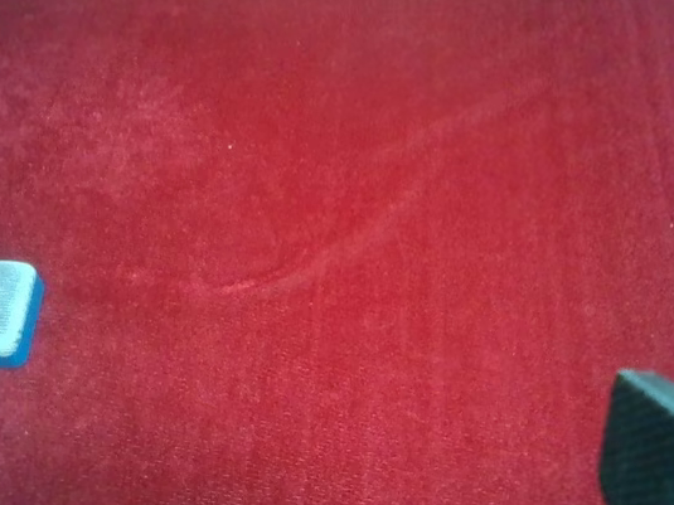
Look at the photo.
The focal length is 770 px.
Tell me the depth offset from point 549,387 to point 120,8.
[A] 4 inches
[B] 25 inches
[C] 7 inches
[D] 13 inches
[C]
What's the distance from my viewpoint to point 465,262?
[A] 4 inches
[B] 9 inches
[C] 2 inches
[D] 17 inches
[D]
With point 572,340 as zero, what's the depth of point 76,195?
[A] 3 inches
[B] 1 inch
[A]
